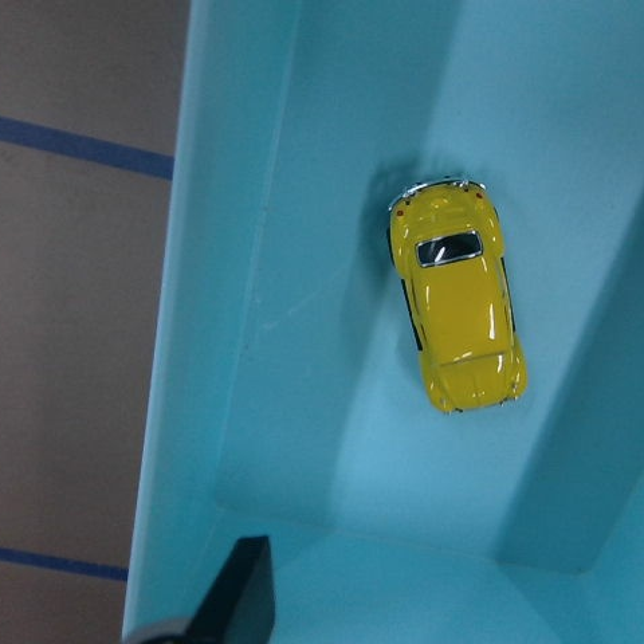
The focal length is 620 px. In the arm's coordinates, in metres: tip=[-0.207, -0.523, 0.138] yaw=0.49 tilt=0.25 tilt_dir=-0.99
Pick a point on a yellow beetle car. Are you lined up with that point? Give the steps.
Yellow beetle car: at (446, 247)
Spot straight below the gripper: (432, 366)
Offset right in the image: about 0.006 m
Offset up in the image: about 0.051 m
Image right, in the arm's axes = (cos(yaw), sin(yaw)) = (cos(0.49), sin(0.49)) = (0.882, 0.471)
Image up, in the arm's axes = (-sin(yaw), cos(yaw)) = (-0.471, 0.882)
Move = offset right * image right + offset up * image up = 0.006 * (0.882, 0.471) + 0.051 * (-0.471, 0.882) = (-0.019, 0.048) m
New position = tip + move = (-0.207, -0.523) + (-0.019, 0.048) = (-0.226, -0.475) m
Distance to move = sqrt((-0.019)^2 + 0.048^2) = 0.052 m
Lined up (within 0.02 m)? 0.052 >= 0.02, so no
